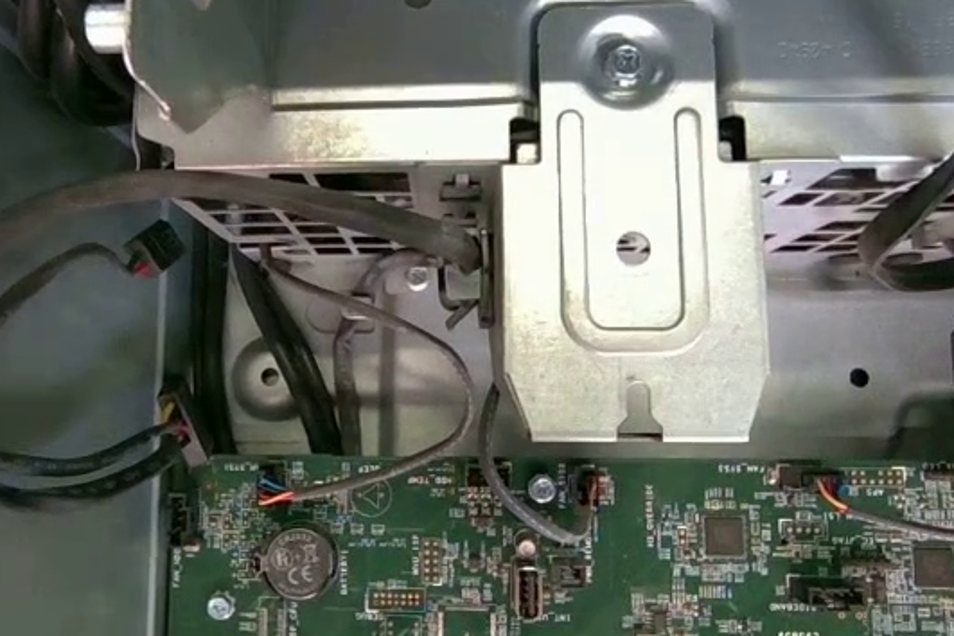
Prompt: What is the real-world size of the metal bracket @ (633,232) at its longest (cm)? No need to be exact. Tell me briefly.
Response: Around 7 centimetres, longest side.

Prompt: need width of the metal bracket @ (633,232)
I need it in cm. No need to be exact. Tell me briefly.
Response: 4 centimetres wide.

